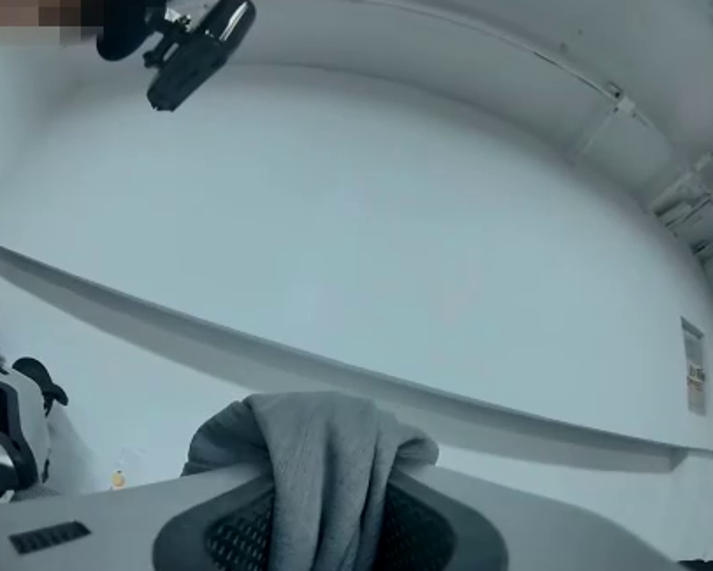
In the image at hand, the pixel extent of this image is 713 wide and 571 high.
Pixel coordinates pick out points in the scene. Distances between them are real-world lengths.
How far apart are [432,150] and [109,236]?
4.606ft

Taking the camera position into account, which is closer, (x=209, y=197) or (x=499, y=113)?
(x=209, y=197)

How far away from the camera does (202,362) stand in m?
0.787

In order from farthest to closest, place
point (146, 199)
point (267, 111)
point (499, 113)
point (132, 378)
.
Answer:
point (499, 113) → point (267, 111) → point (146, 199) → point (132, 378)

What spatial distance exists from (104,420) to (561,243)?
1.970 m

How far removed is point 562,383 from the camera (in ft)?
2.444

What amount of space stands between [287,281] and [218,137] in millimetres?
843

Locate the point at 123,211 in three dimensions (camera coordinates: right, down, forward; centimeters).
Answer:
(-93.2, -33.8, 86.0)

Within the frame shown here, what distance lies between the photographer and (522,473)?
73.3cm

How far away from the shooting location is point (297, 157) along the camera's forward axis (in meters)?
1.046

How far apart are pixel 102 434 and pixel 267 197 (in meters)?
1.078

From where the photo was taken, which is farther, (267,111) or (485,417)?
(267,111)

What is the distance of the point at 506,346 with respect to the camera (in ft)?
2.552

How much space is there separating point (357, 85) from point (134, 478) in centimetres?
209.9

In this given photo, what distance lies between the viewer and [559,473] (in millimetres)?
739

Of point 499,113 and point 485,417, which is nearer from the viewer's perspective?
point 485,417

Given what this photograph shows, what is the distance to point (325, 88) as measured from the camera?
1.332 m

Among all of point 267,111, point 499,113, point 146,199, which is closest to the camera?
point 146,199

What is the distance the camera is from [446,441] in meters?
0.765

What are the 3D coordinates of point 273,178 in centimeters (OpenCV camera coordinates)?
(-31.3, -41.9, 98.0)

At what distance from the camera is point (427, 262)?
881 millimetres

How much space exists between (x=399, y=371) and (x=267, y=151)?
1002 mm

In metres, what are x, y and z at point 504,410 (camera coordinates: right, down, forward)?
(0.469, 0.371, 0.711)
